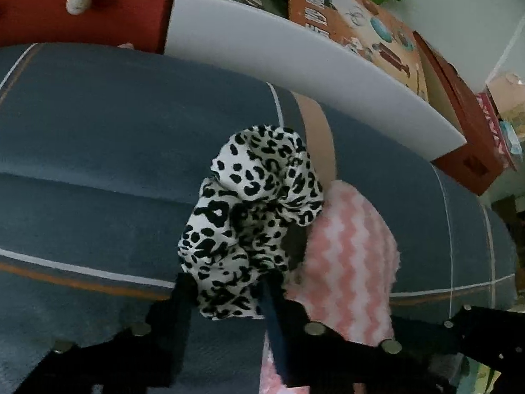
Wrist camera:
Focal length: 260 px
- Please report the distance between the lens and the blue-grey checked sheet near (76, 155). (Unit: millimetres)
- 121 mm.
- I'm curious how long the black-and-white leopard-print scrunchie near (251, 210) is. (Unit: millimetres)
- 92 mm.
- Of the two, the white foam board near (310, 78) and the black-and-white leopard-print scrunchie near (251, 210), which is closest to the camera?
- The black-and-white leopard-print scrunchie.
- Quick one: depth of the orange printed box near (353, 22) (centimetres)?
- 22.6 cm.
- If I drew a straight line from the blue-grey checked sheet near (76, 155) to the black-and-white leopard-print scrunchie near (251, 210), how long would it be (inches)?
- 3.8 in.
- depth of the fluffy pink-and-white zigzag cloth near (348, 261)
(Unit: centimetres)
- 12.9 cm.
